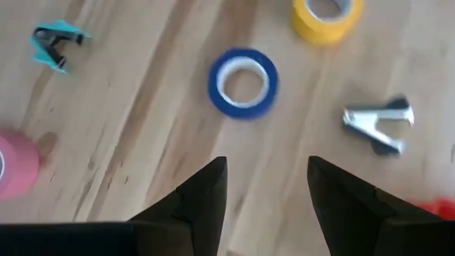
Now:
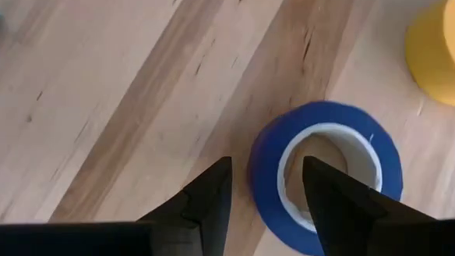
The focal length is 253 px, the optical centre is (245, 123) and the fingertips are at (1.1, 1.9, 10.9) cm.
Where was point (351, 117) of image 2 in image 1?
[251, 54]
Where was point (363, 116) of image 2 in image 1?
[256, 53]
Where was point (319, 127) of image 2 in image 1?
[235, 60]
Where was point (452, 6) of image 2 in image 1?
out of view
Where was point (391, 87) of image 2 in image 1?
[284, 39]
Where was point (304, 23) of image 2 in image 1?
[232, 16]
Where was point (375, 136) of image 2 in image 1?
[264, 63]
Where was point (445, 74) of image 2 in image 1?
[304, 27]
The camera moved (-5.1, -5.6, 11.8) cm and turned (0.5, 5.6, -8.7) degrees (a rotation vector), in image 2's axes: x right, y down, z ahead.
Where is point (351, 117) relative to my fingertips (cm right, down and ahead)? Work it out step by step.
Same point in image 1: (251, 54)
Lens distortion: small
Corrected for the turn = (251, 54) rotated by (-0.5, -5.6, 8.7) degrees = (237, 56)
Shift in x = 237 - 351 = -114 px
Pixels from centre = 237 - 245 = -8 px
Depth = (focal length * move right - pixels from centre * move ahead) / shift = (253 * (-5.1) - (-8) * 11.8) / (-114) = (-1290.3 - (-94.4)) / (-114) = -1195.9 / (-114) = 10.5 cm
Right of the camera = (x - centre x) * depth / focal length = (351 - 245) * 10.5 / 253 = 4.4 cm
Down from the camera = (y - centre y) * depth / focal length = (117 - 123) * 10.5 / 253 = -0.2 cm
Offset = (right, down, depth) - fingertips = (4.4, -0.2, 10.5) - (1.1, 1.9, 10.9) = (3.3, -2.1, -0.4) cm
Between the fingers? no
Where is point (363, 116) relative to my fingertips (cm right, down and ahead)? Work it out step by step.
Same point in image 1: (256, 53)
Lens distortion: small
Corrected for the turn = (256, 53) rotated by (-0.5, -5.6, 8.7) degrees = (242, 56)
Shift in x = 242 - 363 = -121 px
Pixels from centre = 242 - 245 = -3 px
Depth = (focal length * move right - pixels from centre * move ahead) / shift = (253 * (-5.1) - (-3) * 11.8) / (-121) = (-1290.3 - (-35.4)) / (-121) = -1254.9 / (-121) = 10.4 cm
Right of the camera = (x - centre x) * depth / focal length = (363 - 245) * 10.4 / 253 = 4.9 cm
Down from the camera = (y - centre y) * depth / focal length = (116 - 123) * 10.4 / 253 = -0.3 cm
Offset = (right, down, depth) - fingertips = (4.9, -0.3, 10.4) - (1.1, 1.9, 10.9) = (3.8, -2.2, -0.5) cm
Between the fingers? no
